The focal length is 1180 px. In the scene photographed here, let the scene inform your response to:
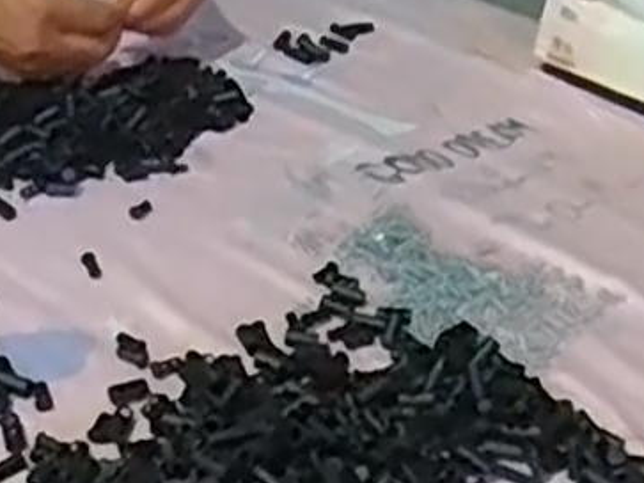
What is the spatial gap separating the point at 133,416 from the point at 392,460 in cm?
12.1

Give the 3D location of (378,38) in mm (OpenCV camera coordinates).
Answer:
(48, -171, 999)

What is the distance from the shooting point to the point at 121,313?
0.614 m

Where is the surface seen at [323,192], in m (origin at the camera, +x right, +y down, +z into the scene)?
(0.001, -0.031, 0.750)

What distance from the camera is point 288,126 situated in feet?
2.729

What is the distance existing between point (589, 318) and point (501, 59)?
358 millimetres

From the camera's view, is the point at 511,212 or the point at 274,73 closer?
the point at 511,212

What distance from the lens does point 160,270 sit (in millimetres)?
651

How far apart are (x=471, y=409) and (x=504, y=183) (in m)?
0.254

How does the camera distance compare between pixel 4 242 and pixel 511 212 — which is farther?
pixel 511 212

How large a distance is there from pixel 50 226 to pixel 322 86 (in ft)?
0.986

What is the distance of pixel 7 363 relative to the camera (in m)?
0.559

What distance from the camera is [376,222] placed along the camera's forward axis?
2.352 feet

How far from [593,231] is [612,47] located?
222mm

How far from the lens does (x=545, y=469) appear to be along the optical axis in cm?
54.2

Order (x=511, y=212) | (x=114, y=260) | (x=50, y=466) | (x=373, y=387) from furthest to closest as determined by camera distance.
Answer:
1. (x=511, y=212)
2. (x=114, y=260)
3. (x=373, y=387)
4. (x=50, y=466)

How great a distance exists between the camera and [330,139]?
821 millimetres

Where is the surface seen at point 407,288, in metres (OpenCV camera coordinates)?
(0.047, 0.026, 0.655)

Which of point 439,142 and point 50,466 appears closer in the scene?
point 50,466

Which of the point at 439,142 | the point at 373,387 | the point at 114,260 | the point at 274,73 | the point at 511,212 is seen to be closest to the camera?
the point at 373,387

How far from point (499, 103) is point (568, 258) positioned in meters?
0.211

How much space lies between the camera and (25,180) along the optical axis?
0.712 metres

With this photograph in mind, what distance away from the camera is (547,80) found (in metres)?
0.936
